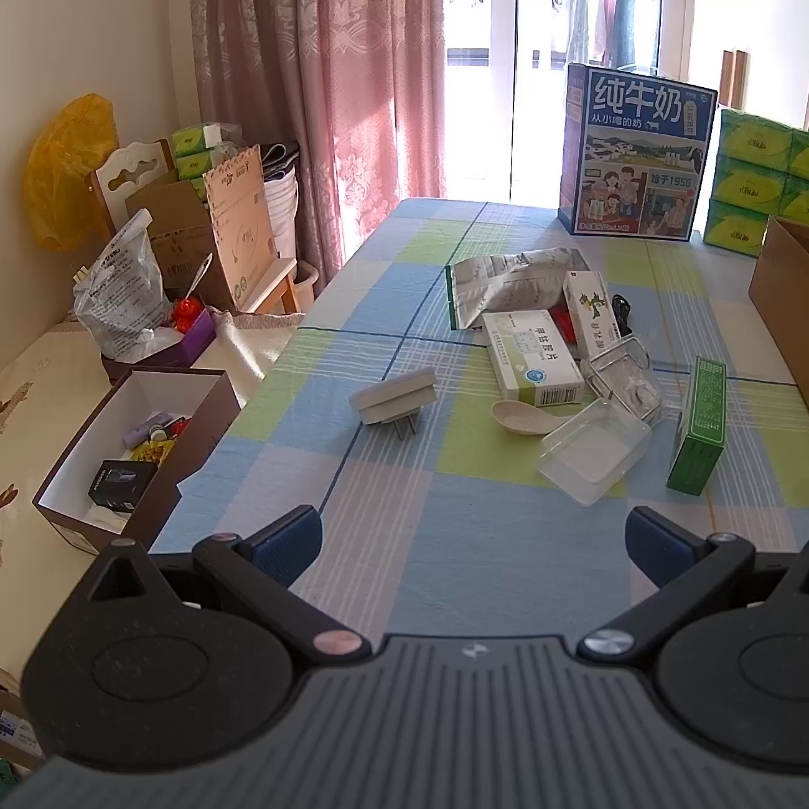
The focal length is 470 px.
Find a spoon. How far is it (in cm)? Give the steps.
Position in the image: (513, 414)
Edges: (491, 409), (556, 428)
Apparent size = sqrt((556 - 491)**2 + (428 - 409)**2) = 68 px
True size ~ 5.8 cm
Distance = focal length * true size / apparent size = 470 * 5.8 / 68 = 40.1 cm
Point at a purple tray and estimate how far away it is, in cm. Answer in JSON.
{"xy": [180, 355], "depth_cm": 86.1}
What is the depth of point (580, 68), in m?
0.540
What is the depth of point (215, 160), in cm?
110.4
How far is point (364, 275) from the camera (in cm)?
59.0
